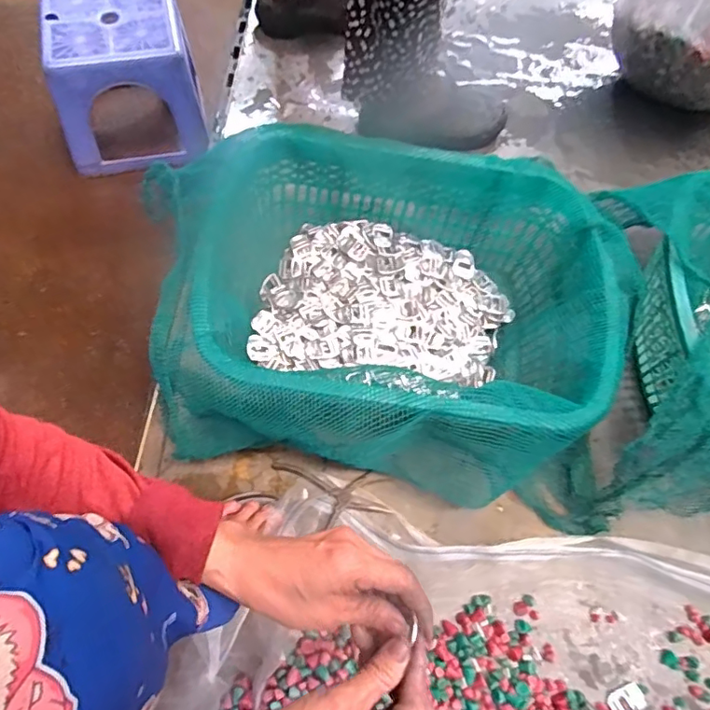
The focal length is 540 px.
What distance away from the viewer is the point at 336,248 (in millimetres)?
734

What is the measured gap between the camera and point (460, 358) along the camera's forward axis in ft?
2.295

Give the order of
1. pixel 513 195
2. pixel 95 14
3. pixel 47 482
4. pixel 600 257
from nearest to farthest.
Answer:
1. pixel 47 482
2. pixel 600 257
3. pixel 513 195
4. pixel 95 14

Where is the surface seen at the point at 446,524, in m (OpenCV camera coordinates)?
(0.107, 0.203, 0.644)

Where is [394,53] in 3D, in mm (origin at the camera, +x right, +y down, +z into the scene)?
(50, -405, 747)

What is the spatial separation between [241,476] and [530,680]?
387 mm

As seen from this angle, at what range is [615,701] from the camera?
0.582 metres

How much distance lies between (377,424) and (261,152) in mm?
366

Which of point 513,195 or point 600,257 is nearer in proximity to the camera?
point 600,257

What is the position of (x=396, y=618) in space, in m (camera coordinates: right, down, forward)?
(0.025, 0.166, 0.335)

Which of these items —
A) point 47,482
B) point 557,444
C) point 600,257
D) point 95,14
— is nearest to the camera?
point 47,482

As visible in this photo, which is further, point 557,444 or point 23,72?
point 23,72

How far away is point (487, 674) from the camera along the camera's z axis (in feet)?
1.896

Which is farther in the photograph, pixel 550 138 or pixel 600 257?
pixel 550 138

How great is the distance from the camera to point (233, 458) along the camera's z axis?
25.40 inches

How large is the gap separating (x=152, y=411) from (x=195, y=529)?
1.194 feet

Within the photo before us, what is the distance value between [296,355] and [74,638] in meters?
0.480

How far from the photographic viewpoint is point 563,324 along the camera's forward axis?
2.237 ft

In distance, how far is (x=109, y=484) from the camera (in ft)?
1.109

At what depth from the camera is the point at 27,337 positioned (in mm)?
827

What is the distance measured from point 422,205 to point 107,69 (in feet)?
1.791

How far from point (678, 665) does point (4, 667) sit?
0.692 metres

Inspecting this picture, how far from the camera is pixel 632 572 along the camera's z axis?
0.629 meters
